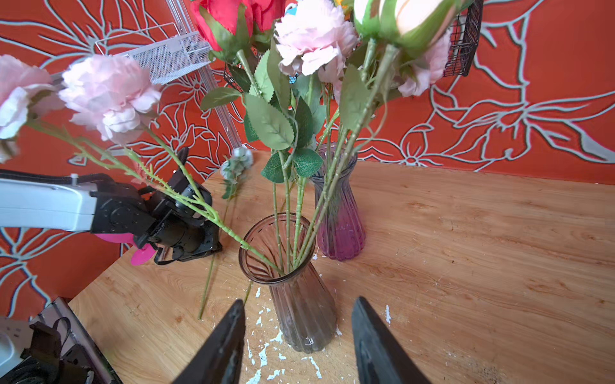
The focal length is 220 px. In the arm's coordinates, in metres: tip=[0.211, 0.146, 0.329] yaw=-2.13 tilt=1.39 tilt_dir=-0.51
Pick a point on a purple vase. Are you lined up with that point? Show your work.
Purple vase: at (340, 226)
Spot straight below the gripper: below the picture
Error right in the picture ≈ 0.017 m
Error up in the picture ≈ 0.246 m
Picture right, in the arm's axes = (cos(yaw), sin(yaw)) = (cos(-2.13), sin(-2.13)) = (-0.531, -0.848)
Picture up, in the arm's axes = (-sin(yaw), cos(yaw)) = (0.848, -0.531)
Move = error right · picture right + error up · picture up = 0.017 · (-0.531, -0.848) + 0.246 · (0.848, -0.531) = (0.200, -0.145) m
Target = tip + move = (0.211, 0.146) + (0.200, -0.145) = (0.411, 0.001) m
Distance to move = √(0.200² + (-0.145)²) = 0.247 m
Lined up (within 0.02 m)? 0.247 ≥ 0.02, so no
